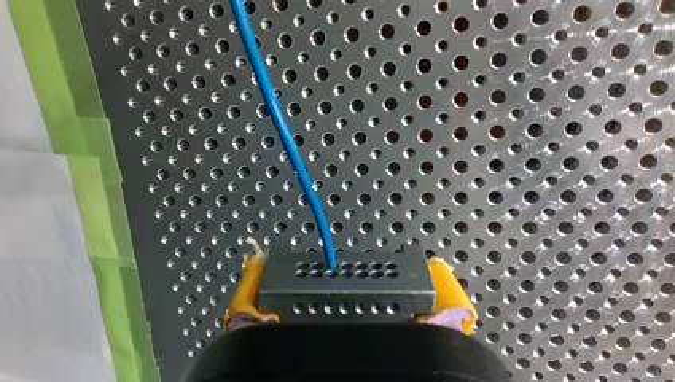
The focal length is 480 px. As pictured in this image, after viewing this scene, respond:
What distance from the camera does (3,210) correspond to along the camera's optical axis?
38.3 cm

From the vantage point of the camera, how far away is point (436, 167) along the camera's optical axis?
293mm

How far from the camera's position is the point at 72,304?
0.404m

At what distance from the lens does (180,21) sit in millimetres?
293

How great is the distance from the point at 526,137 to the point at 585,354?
15.4cm

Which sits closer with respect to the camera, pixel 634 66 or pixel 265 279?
pixel 265 279

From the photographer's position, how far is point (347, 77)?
0.932ft

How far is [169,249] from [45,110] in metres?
0.128

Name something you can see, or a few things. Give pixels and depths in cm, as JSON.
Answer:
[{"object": "flat grey connector", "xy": [347, 279], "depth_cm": 11.2}, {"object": "perforated metal table", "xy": [516, 120], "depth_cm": 27.3}]

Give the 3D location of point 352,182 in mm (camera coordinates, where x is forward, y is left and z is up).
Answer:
(308, -8, 14)

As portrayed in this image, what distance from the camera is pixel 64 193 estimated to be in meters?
0.360

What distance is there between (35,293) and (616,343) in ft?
1.482

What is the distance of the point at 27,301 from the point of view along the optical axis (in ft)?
1.377

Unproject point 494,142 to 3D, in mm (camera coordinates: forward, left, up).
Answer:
(281, -90, 36)

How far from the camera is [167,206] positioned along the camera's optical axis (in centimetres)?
34.3

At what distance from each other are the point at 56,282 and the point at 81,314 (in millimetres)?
34

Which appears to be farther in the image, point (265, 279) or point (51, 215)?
point (51, 215)
